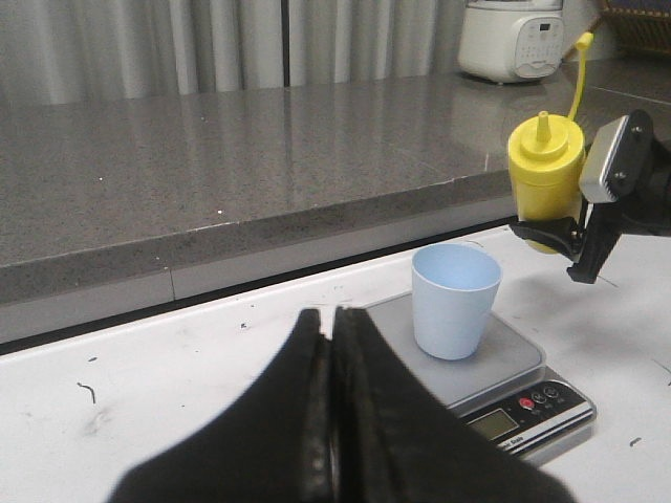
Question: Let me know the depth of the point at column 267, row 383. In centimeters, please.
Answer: 8.4 cm.

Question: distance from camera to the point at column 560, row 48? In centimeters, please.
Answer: 120.8 cm.

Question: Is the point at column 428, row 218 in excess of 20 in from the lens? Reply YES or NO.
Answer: YES.

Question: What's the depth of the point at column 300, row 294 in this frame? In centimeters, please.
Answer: 60.7 cm.

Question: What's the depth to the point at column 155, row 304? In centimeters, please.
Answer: 57.0 cm.

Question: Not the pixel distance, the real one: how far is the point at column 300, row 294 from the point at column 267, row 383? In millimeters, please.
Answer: 527 mm.

